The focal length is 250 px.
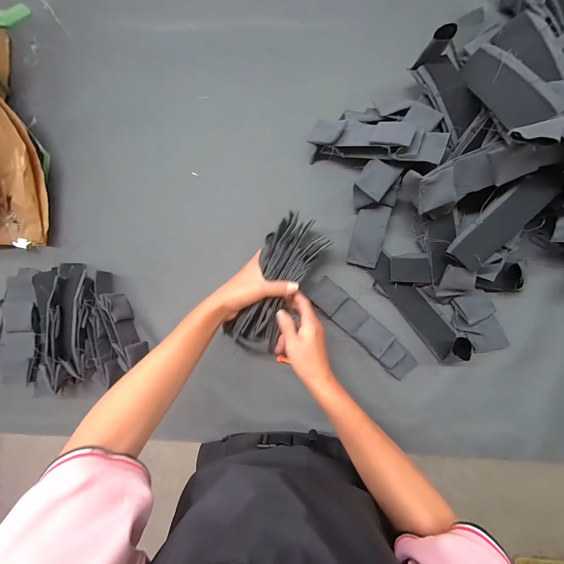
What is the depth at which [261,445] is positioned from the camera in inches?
14.20

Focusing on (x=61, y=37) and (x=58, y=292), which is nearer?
(x=58, y=292)

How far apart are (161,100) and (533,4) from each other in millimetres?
615

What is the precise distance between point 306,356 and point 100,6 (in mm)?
805

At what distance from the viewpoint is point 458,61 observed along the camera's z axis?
1.298 ft

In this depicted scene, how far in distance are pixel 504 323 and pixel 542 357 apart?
77 millimetres

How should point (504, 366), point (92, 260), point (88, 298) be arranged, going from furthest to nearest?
point (92, 260) > point (88, 298) > point (504, 366)

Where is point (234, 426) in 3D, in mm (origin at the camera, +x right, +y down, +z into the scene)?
(-85, 262, 455)

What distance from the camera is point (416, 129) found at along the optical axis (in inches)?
13.55

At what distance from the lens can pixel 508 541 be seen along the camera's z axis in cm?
108.7

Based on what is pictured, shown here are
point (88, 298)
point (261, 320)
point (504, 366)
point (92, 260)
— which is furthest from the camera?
point (92, 260)

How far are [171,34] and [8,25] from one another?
359 mm

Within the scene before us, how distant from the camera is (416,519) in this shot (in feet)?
0.83

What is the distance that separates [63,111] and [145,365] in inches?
22.19

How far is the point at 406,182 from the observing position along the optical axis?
1.146ft

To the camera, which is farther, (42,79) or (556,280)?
(42,79)

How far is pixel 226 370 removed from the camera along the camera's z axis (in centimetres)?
48.3

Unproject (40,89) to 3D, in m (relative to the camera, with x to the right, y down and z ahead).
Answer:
(-0.498, -0.396, 0.518)

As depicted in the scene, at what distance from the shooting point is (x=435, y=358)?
39.6cm

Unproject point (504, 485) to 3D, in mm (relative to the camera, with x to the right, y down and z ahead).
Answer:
(989, 903, 1115)

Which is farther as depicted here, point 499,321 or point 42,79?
point 42,79

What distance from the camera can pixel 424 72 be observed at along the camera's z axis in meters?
0.36

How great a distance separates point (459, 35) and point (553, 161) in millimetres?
264
